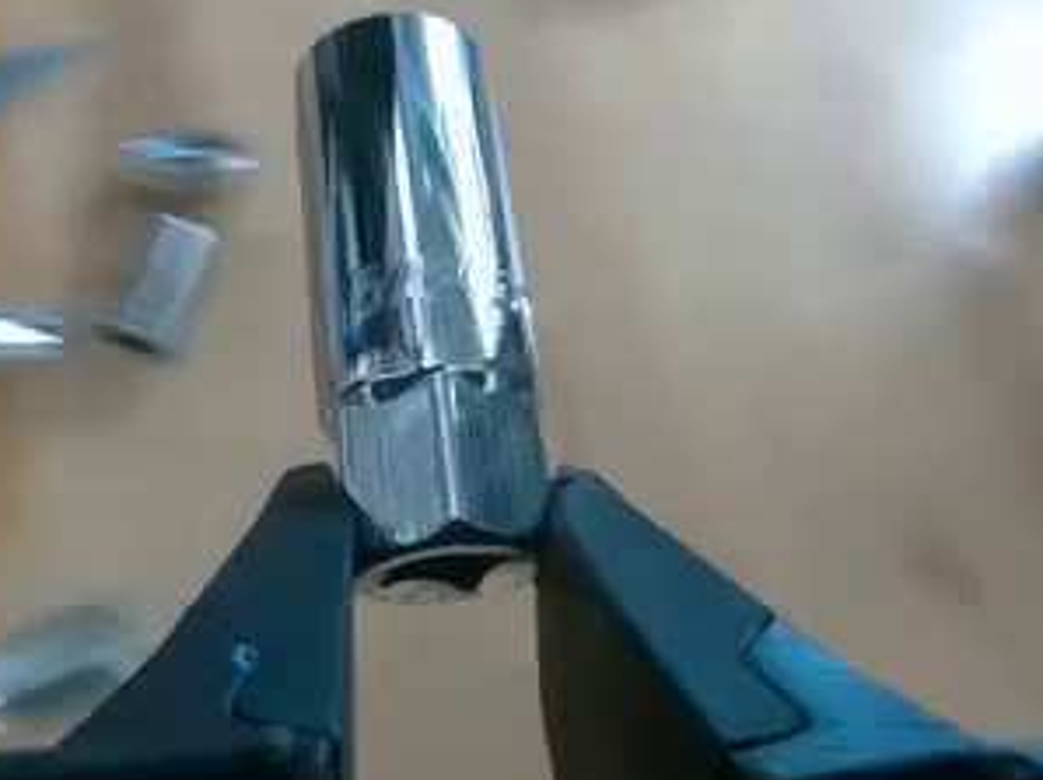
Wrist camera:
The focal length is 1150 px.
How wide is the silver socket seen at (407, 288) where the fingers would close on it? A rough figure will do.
Probably around 2cm.
